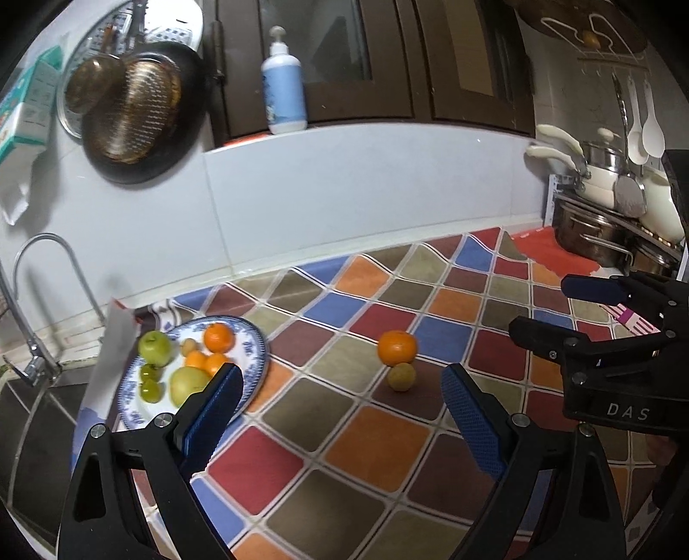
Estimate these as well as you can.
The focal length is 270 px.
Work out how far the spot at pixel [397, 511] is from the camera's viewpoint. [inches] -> 5.6
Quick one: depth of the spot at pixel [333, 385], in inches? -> 10.2
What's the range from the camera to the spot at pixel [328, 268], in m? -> 0.413
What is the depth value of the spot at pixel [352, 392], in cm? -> 24.9
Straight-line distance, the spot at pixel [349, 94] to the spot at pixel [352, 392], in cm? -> 46.3
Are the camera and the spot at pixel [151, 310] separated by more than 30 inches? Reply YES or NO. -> NO
